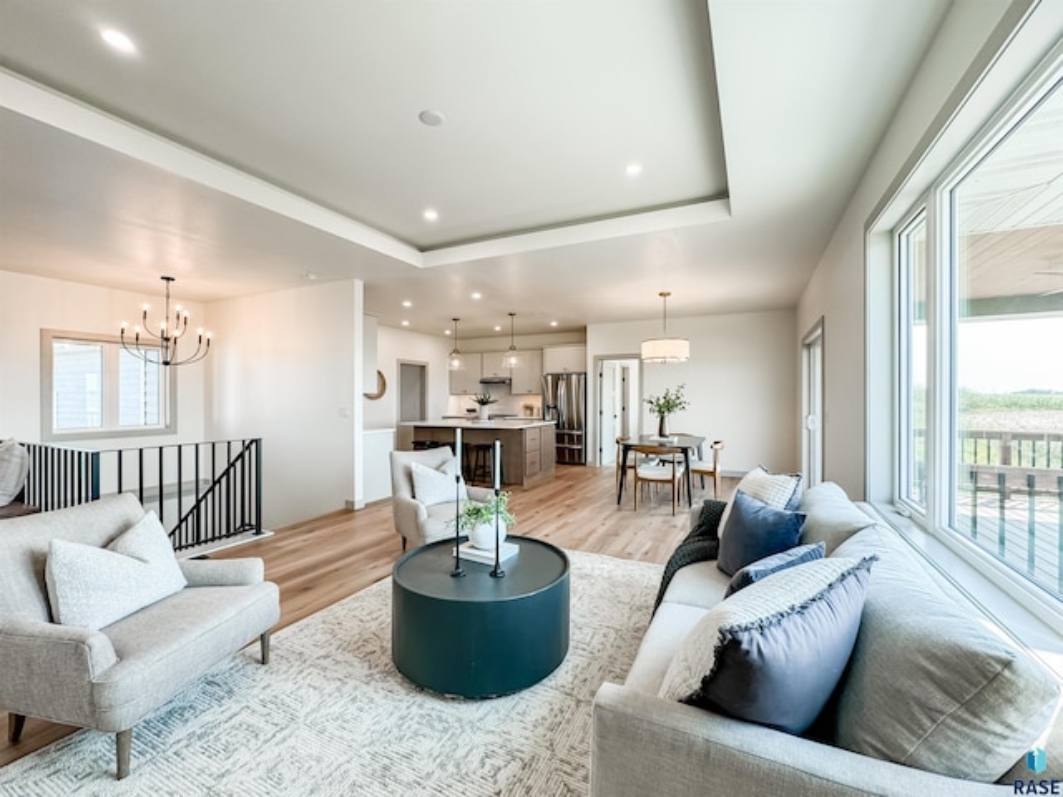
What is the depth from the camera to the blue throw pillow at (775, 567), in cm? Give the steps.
Opposite edges: (727, 586), (824, 546)
Real size across the view ≈ 32.8 cm
Apparent size = √((824 - 727)² + (586 - 546)²) = 105 px
Focal length ≈ 470 px
Distance = focal length × real size / apparent size = 470 × 32.8 / 105 = 146.8 cm
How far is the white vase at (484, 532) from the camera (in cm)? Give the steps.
Opposite edges: (467, 533), (506, 533)
Real size across the view ≈ 20.6 cm
Apparent size = 506 - 467 = 39 px
Distance = focal length × real size / apparent size = 470 × 20.6 / 39 = 248.3 cm
